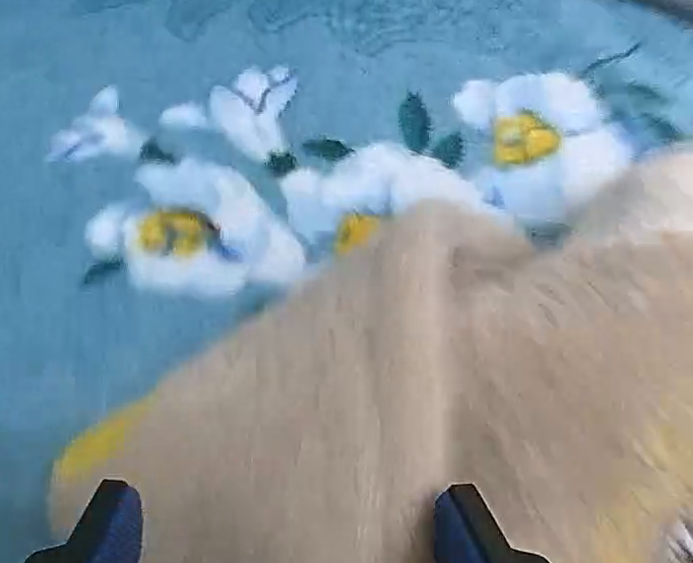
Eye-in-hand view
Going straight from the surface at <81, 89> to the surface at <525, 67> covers 16.5 cm.
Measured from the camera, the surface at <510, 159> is 21.8 cm away.
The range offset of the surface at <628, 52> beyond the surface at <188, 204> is 4.4 cm.
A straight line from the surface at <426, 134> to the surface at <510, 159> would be 3.2 cm long.
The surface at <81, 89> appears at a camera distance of 19.8 cm.
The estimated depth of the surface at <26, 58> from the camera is 19.7 cm.
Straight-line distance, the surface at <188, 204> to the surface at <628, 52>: 19.5 cm.
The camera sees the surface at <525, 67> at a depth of 22.8 cm.
